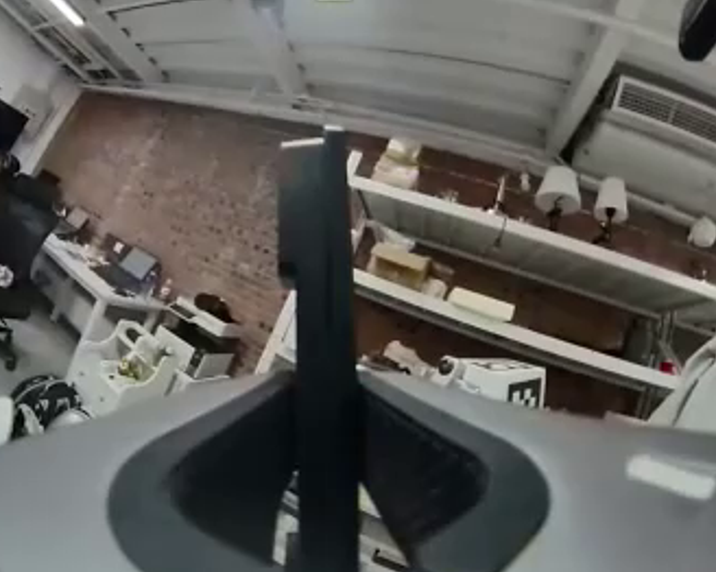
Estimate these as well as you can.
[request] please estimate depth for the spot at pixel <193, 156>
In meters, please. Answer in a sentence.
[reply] From where the picture was taken, the spot at pixel <193, 156> is about 2.62 m away.
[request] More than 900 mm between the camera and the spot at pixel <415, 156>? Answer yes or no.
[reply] Yes
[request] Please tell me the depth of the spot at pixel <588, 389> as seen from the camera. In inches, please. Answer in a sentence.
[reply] The spot at pixel <588, 389> has a depth from the camera of 70 in.
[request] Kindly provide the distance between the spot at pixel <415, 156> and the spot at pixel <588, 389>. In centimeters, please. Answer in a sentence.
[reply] The estimated distance from the spot at pixel <588, 389> to the spot at pixel <415, 156> is 164 cm.
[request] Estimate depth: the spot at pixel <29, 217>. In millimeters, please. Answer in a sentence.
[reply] Looking through the camera, the spot at pixel <29, 217> is about 1608 mm away.
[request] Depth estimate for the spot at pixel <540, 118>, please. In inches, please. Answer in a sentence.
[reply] The z-distance from the camera to the spot at pixel <540, 118> is 80 in.
